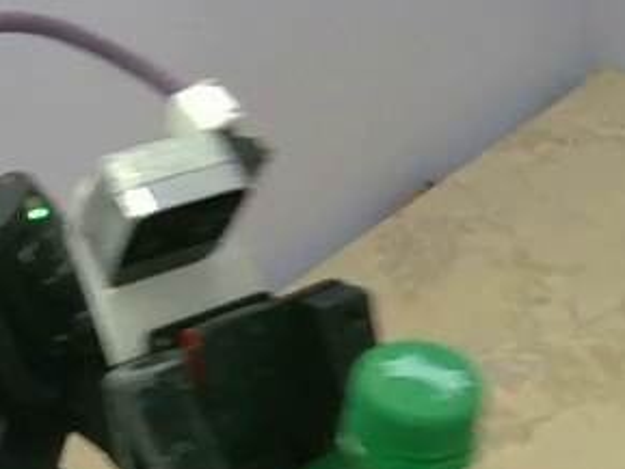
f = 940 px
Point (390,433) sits 216 mm from the camera.
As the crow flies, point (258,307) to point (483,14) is 717 mm.
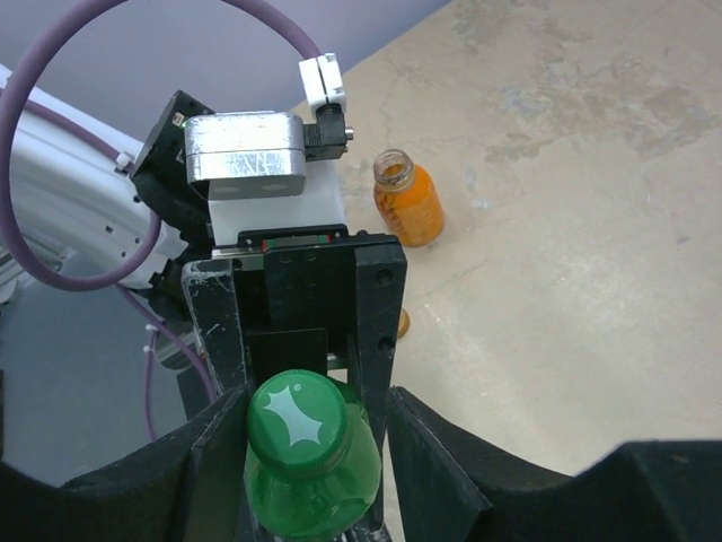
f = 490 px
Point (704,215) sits 477 mm from the camera.
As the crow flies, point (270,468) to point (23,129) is 274 mm.
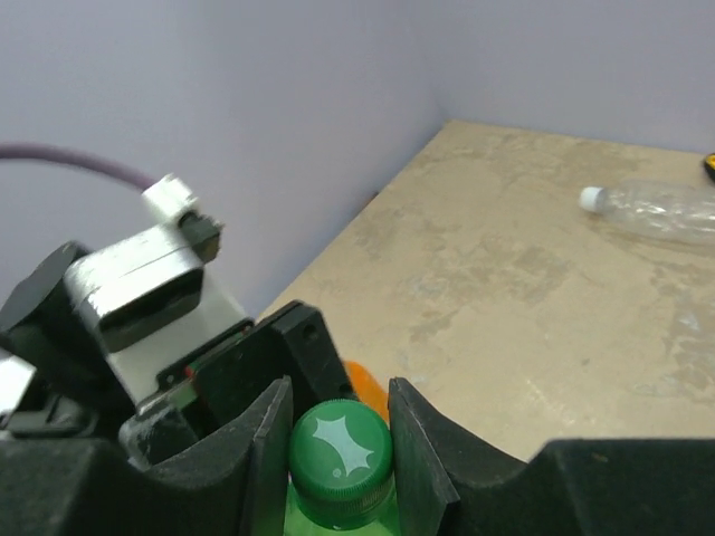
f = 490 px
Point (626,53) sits 606 mm from the camera.
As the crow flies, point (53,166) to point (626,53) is 730 mm.
